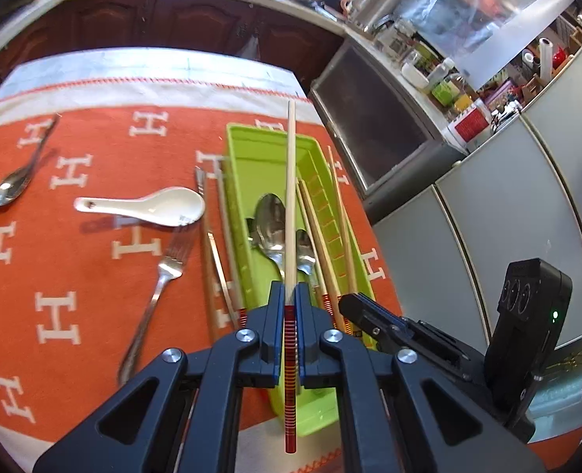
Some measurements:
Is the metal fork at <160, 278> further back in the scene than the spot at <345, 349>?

yes

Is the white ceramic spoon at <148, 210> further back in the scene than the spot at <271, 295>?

yes

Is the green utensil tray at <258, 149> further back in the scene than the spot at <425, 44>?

no

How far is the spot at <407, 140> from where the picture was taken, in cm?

~61.7 centimeters

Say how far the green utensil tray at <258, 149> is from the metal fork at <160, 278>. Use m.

~0.183 meters

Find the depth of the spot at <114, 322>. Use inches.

~5.9 inches

